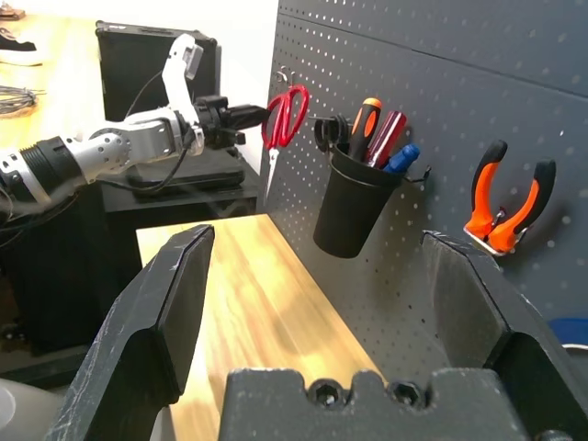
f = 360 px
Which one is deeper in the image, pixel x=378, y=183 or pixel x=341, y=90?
pixel x=341, y=90
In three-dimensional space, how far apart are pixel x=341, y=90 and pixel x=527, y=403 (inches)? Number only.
20.6
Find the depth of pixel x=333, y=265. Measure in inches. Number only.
24.7
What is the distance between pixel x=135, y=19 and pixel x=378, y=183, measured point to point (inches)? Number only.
71.7
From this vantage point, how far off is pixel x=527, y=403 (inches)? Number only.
3.0
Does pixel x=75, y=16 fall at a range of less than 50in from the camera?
No.
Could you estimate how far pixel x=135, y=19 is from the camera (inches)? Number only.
67.7
